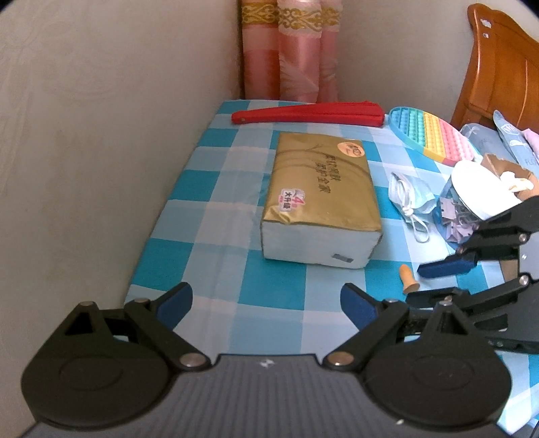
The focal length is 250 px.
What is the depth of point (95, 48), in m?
0.12
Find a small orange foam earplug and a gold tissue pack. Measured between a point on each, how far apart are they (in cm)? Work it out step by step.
Small orange foam earplug: pixel (408, 280), depth ≈ 20.8 cm
Gold tissue pack: pixel (316, 199), depth ≈ 19.9 cm
Offset across the image ≈ 11.7 cm
Depth offset = 20.8 − 19.9 = 0.9 cm
Straight-line distance = √(offset across the image² + depth offset²) = √(11.7² + 0.9²) = 11.7 cm
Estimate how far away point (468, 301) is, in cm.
12.5
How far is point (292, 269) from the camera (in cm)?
23.0
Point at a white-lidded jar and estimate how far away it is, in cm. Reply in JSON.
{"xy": [478, 188], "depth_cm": 20.4}
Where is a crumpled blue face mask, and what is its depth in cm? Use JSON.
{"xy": [409, 199], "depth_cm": 24.6}
